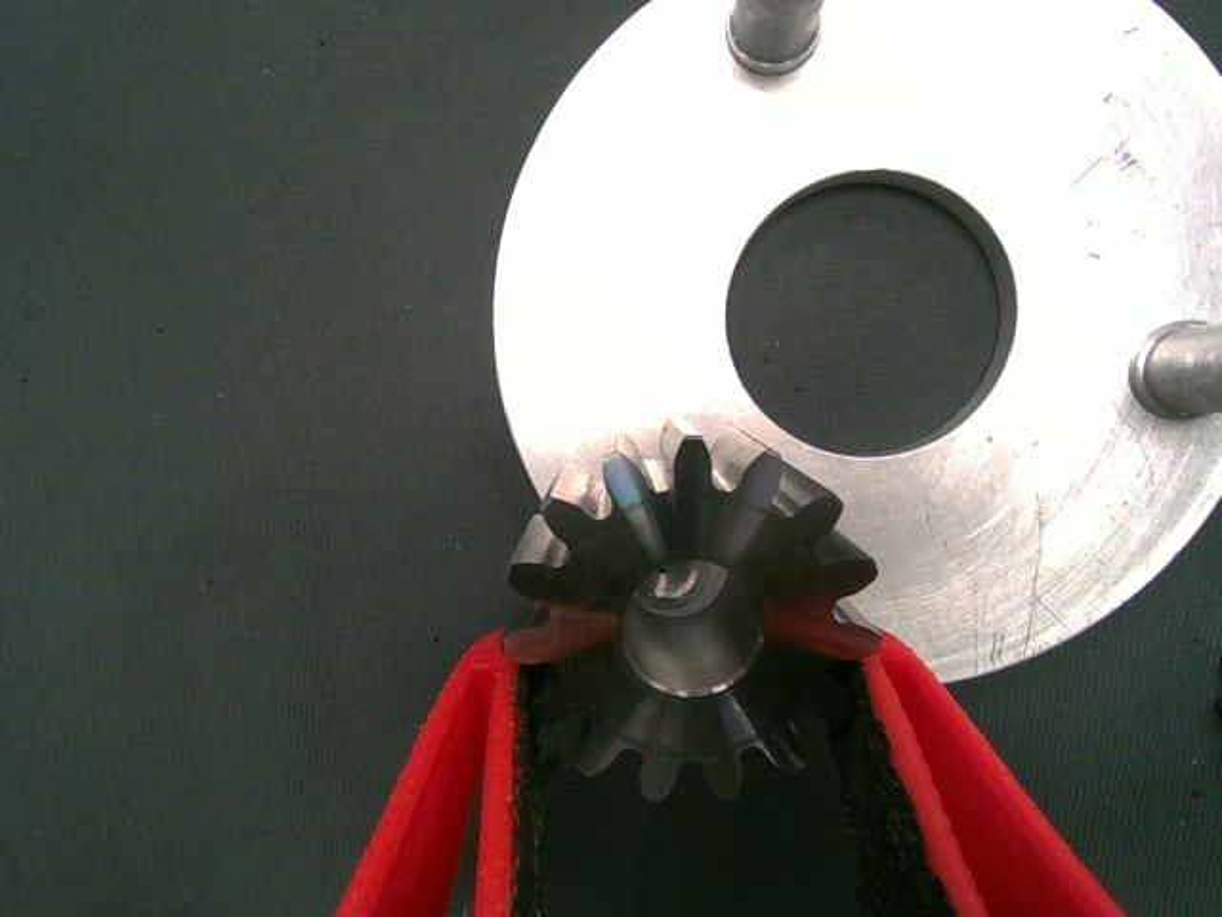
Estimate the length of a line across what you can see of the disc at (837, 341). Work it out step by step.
Physical span: about 11.9 cm
Edge pixels: (495, 341), (1142, 341)
Span in pixels = 1142 - 495 = 647 px
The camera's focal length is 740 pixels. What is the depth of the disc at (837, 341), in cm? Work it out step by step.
Depth = focal length * physical span / span in pixels = 740 * 11.9 / 647 = 13.6 cm
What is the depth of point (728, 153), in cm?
13.5
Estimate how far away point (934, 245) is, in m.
0.14
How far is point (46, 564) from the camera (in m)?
0.16
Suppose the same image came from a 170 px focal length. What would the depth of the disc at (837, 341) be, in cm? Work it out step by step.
Depth = focal length * physical span / span in pixels = 170 * 11.9 / 647 = 3.1 cm
